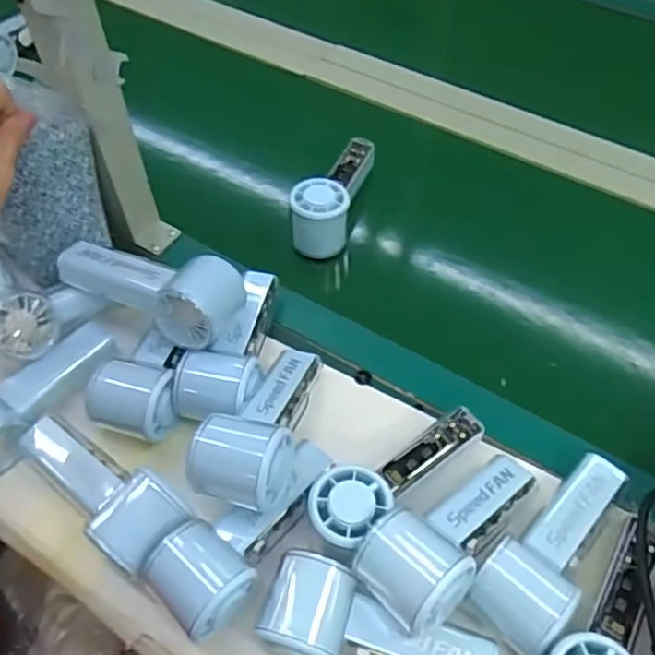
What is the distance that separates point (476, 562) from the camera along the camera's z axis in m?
0.405

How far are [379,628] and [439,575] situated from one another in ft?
0.231

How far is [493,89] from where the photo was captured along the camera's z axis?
1.316m

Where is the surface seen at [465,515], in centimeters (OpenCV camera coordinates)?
(9.3, 12.7, 42.1)

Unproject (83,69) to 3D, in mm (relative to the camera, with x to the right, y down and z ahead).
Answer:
(-184, -195, 471)

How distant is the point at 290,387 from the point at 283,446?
68mm

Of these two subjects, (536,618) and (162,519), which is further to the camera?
(162,519)

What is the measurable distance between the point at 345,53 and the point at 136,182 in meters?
0.397

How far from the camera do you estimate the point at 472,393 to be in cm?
55.7

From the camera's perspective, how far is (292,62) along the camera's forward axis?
2.615 ft

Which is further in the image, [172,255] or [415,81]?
[415,81]

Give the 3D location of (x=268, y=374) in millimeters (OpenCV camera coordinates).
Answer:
(-47, 38, 503)

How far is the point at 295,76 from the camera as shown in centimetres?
78.8

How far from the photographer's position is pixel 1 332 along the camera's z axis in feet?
1.587

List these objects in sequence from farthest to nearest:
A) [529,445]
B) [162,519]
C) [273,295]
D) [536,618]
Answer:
[273,295] > [529,445] > [162,519] > [536,618]

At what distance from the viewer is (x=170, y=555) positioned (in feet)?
1.333

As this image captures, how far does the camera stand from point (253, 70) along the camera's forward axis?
771 mm

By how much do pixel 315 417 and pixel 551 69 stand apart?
1.060 m

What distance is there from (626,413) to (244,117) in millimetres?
566

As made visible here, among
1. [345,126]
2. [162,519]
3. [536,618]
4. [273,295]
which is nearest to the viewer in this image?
[536,618]

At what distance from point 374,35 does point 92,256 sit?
1.001 m

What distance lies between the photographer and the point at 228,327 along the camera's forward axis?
1.711ft

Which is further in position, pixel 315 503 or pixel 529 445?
pixel 529 445
